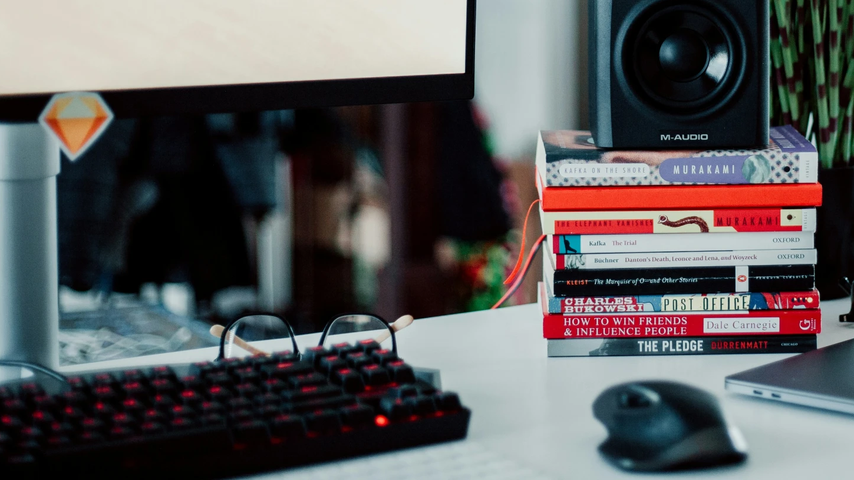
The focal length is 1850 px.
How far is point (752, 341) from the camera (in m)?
1.355
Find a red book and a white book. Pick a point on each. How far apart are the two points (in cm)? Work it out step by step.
Red book: at (681, 197), depth ≈ 137.0 cm
White book: at (674, 164), depth ≈ 137.6 cm
Difference in the image plane ≈ 2.5 cm
Depth difference = 137.6 − 137.0 = 0.6 cm
Total distance = √(difference in the image plane² + depth difference²) = √(2.5² + 0.6²) = 2.6 cm
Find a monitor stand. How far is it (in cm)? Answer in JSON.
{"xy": [13, 244], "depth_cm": 125.4}
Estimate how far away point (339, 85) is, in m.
1.362
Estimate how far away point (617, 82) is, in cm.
142.1
